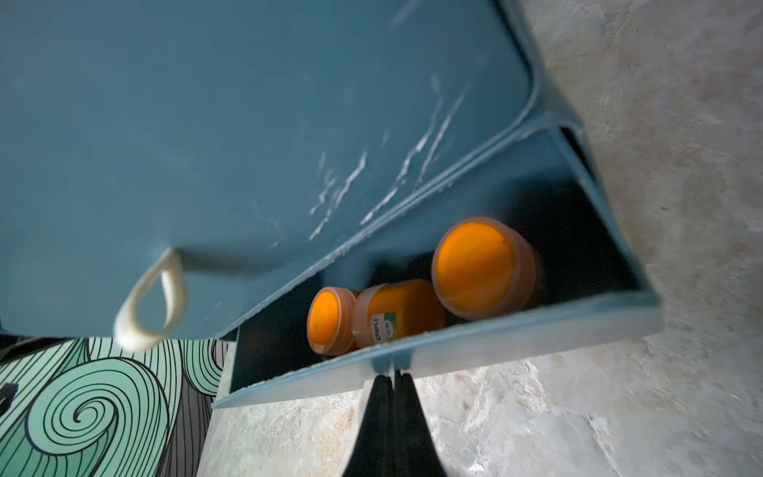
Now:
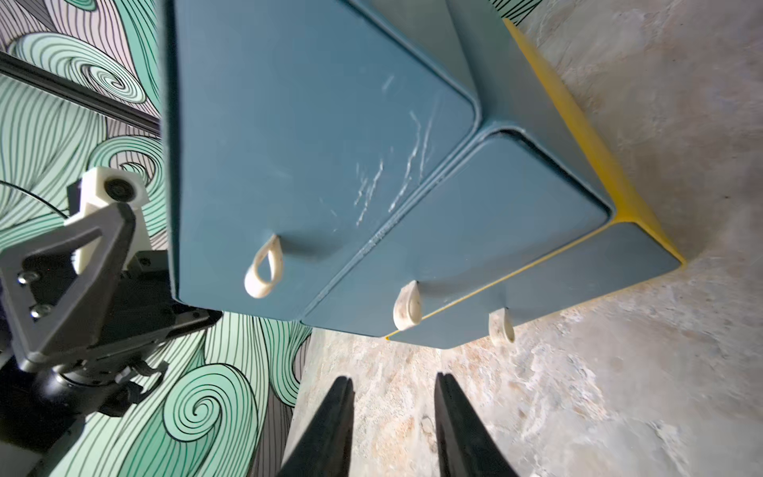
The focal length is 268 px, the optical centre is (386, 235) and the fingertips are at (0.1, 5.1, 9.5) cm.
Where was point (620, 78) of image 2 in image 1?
[578, 76]
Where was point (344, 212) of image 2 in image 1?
[293, 221]
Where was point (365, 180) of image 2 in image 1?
[333, 180]
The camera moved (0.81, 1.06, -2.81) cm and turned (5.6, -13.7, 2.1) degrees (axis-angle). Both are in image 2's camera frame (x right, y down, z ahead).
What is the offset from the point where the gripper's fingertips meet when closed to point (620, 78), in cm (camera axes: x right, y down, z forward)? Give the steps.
In image 1: (578, 76)
Lens distortion: small
Corrected for the turn = (578, 76) rotated by (-5.6, 13.7, -2.1) degrees = (673, 69)
Shift in x = 673 − 620 = 53 px
Pixels from centre = 673 − 386 = 287 px
Depth = (focal length × move right − pixels from centre × move ahead) / shift = (268 × 0.81 − 287 × (-2.81)) / 53 = (217.08 − (-806.47)) / 53 = 1023.55 / 53 = 19.3 cm
Right of the camera ≈ 16.9 cm
Down from the camera ≈ -10.6 cm
From the fingertips = (right, down, depth) − fingertips = (16.9, -10.6, 19.3) − (0.1, 5.1, 9.5) = (16.8, -15.7, 9.8) cm
Between the fingers? no
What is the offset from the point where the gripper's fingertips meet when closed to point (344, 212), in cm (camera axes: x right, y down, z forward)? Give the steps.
In image 1: (293, 221)
Lens distortion: small
Corrected for the turn = (293, 221) rotated by (-5.6, 13.7, -2.1) degrees = (361, 249)
Shift in y = 249 − 212 = 37 px
Pixels from centre = 249 − 235 = 14 px
Depth = (focal length × move down − pixels from centre × move ahead) / shift = (268 × 1.06 − 14 × (-2.81)) / 37 = (284.08 − (-39.34)) / 37 = 323.42 / 37 = 8.7 cm
Right of the camera = (x − centre x) × depth / focal length = (344 − 386) × 8.7 / 268 = -1.4 cm
Down from the camera = (y − centre y) × depth / focal length = (212 − 235) × 8.7 / 268 = -0.7 cm
From the fingertips = (right, down, depth) − fingertips = (-1.4, -0.7, 8.7) − (0.1, 5.1, 9.5) = (-1.5, -5.8, -0.8) cm
Between the fingers? no
